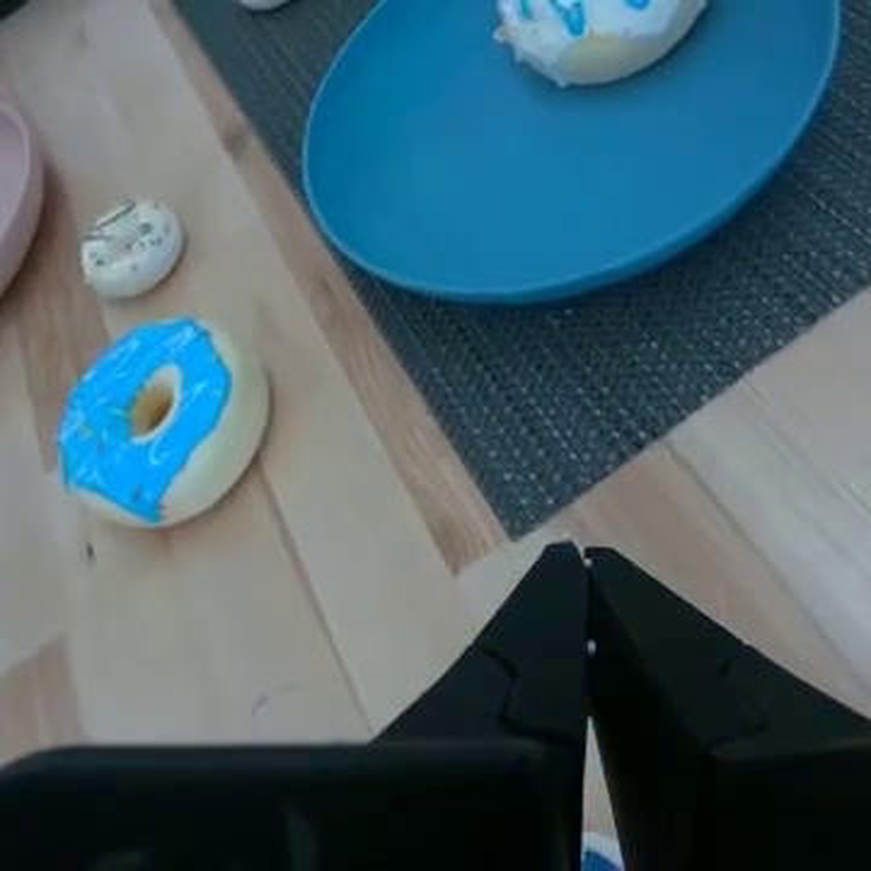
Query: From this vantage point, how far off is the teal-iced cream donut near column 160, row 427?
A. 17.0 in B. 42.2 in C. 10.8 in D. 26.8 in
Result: C
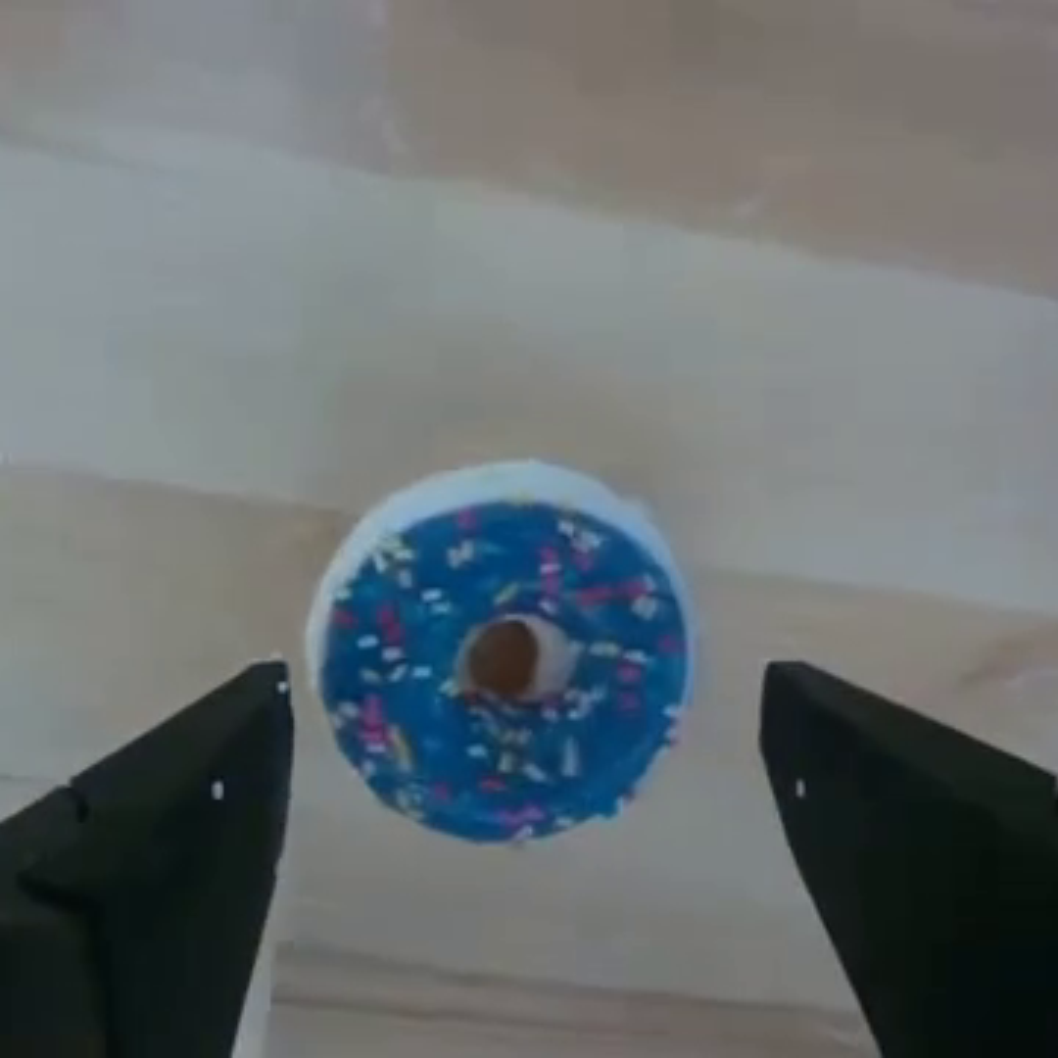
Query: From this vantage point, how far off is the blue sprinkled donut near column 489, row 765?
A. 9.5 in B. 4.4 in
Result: B
